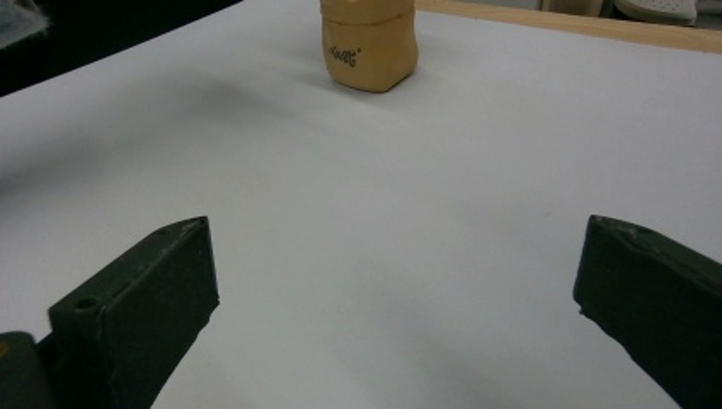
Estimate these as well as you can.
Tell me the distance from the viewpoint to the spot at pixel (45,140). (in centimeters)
35.8 cm

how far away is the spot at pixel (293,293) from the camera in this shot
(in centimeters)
18.8 cm

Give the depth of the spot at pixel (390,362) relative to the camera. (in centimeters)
15.5 cm

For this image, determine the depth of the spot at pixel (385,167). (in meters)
0.247 m

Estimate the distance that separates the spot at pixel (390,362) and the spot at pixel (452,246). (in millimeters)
68 mm

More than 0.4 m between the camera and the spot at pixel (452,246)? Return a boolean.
False

